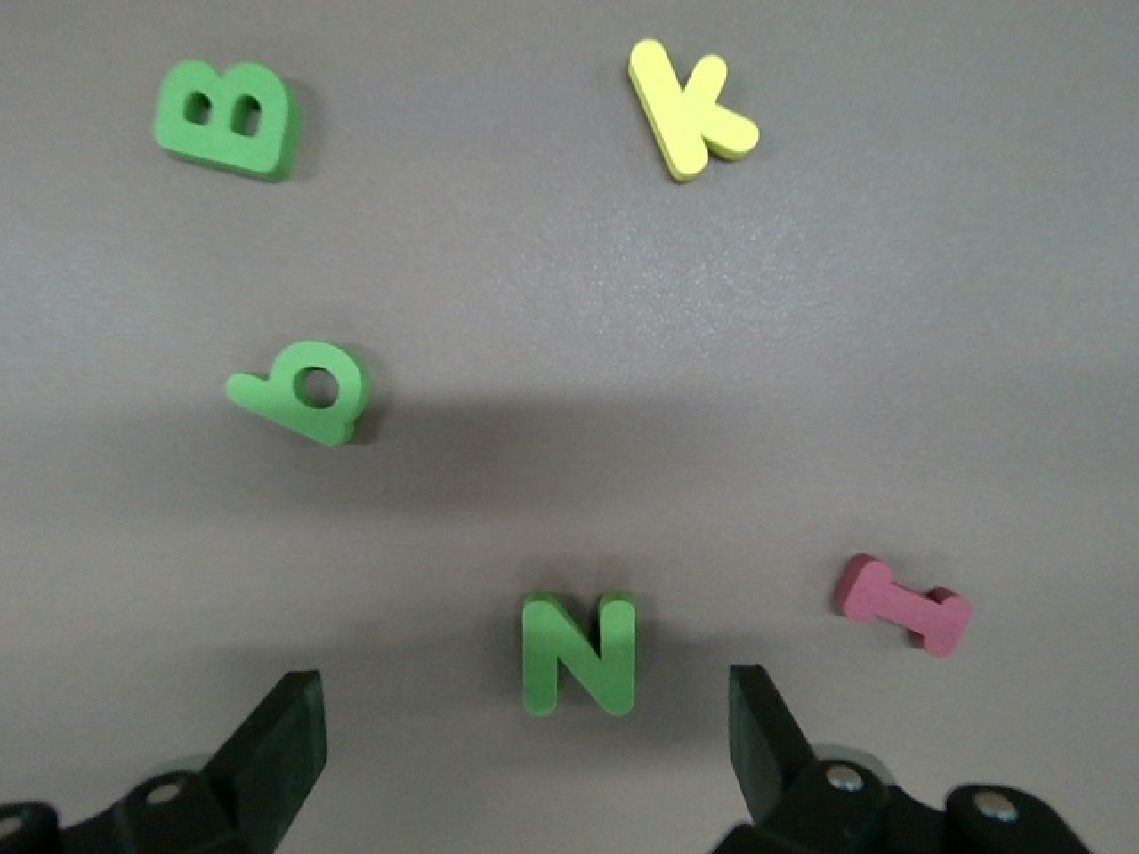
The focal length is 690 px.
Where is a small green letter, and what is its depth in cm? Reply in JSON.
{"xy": [203, 116], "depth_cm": 17.0}
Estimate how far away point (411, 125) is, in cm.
17.1
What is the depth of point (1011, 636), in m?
0.185
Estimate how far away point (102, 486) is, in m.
0.180
